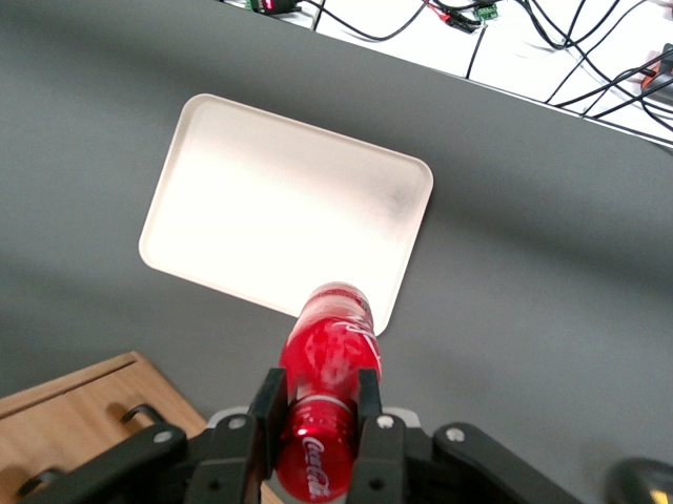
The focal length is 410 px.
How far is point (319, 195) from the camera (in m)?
0.590
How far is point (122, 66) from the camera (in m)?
0.607
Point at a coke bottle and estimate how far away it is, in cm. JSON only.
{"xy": [330, 345], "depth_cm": 16.6}
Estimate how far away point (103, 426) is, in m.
0.451
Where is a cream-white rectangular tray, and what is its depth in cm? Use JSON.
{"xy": [274, 207], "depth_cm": 59.3}
